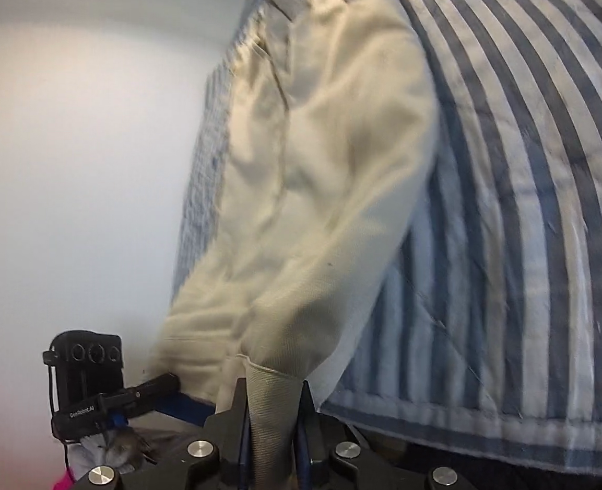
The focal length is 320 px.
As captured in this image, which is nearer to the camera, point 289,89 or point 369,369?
point 369,369

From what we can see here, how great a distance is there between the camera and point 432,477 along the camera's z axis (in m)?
0.059

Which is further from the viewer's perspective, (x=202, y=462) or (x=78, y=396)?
(x=78, y=396)

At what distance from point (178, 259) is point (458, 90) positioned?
56.3 cm

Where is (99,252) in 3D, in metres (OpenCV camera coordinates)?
(-0.374, 0.003, 0.519)

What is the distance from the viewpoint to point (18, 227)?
42.4cm

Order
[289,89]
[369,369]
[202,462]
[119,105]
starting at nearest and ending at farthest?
[202,462]
[369,369]
[289,89]
[119,105]

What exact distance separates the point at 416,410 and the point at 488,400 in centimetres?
4.2

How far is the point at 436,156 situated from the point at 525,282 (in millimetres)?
81

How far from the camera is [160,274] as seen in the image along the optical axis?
0.584 m

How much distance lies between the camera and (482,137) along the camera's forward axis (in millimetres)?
136

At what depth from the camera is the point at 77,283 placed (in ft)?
1.578

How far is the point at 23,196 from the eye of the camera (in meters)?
0.440

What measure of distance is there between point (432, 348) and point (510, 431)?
5.8 cm

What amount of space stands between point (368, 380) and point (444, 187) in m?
0.115

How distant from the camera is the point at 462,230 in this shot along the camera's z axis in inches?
5.49

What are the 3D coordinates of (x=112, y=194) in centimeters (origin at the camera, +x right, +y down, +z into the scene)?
(-36.9, -11.4, 55.9)

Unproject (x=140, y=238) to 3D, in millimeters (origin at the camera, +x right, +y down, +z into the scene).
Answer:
(-311, -20, 576)

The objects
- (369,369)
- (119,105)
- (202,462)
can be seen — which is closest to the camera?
(202,462)

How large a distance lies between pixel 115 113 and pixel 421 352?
73.9 centimetres

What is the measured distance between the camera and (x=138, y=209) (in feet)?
1.922

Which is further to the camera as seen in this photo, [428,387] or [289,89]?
[289,89]

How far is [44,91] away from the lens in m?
0.494
